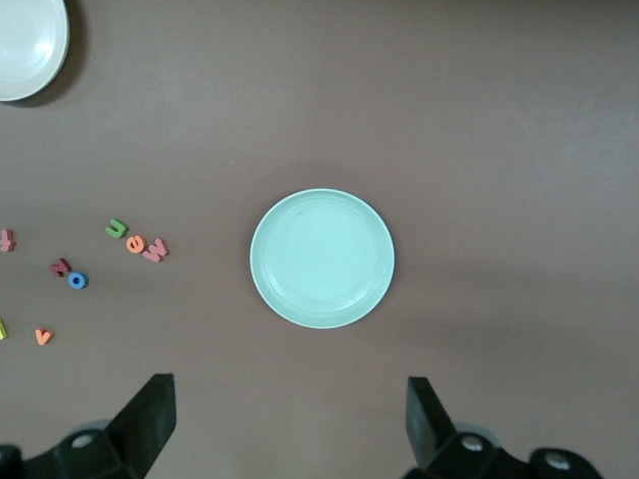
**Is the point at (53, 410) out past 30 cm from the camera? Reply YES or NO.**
YES

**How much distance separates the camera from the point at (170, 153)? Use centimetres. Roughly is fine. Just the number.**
55

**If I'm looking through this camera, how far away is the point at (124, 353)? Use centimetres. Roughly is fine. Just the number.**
62

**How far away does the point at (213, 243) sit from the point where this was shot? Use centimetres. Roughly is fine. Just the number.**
58

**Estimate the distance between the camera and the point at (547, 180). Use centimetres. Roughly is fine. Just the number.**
53

